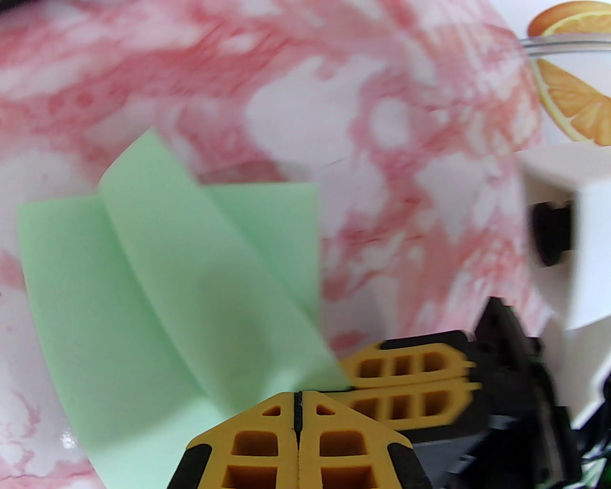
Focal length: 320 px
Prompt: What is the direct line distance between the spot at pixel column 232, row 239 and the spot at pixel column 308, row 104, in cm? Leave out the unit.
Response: 6.2

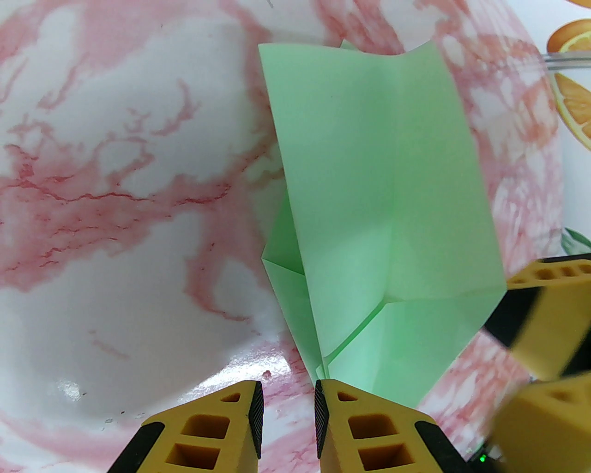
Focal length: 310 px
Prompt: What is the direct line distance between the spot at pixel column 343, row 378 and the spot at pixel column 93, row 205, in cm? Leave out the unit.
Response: 11.9

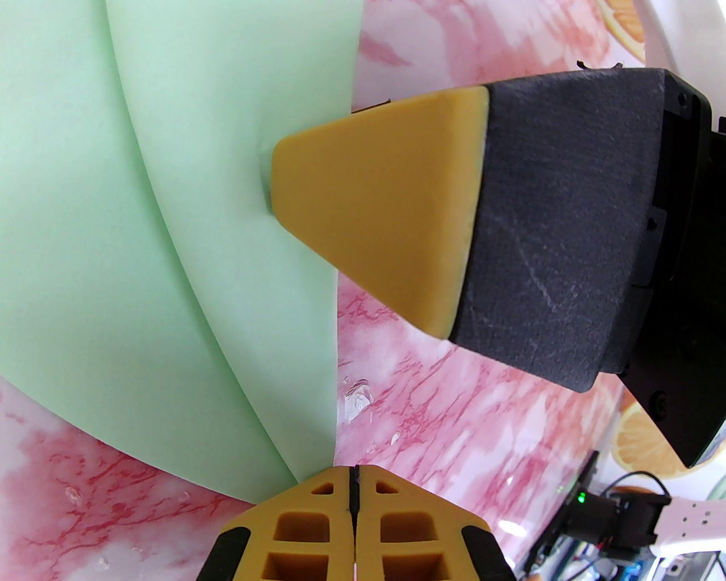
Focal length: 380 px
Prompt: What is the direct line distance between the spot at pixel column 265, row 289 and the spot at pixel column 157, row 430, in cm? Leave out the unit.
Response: 3.7

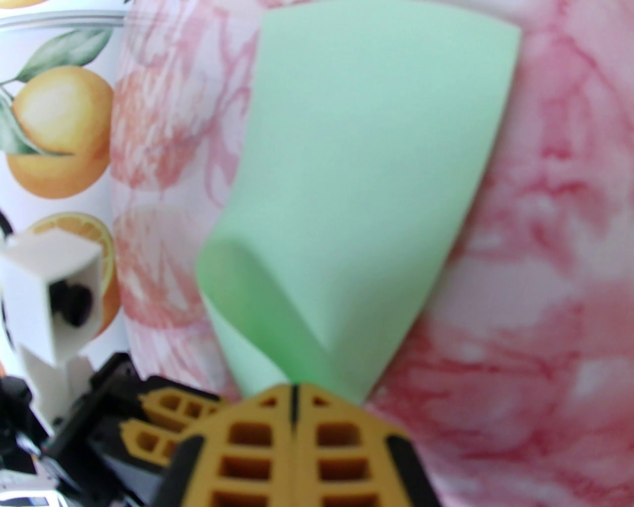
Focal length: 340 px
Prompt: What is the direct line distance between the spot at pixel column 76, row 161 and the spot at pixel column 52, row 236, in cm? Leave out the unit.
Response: 54.9

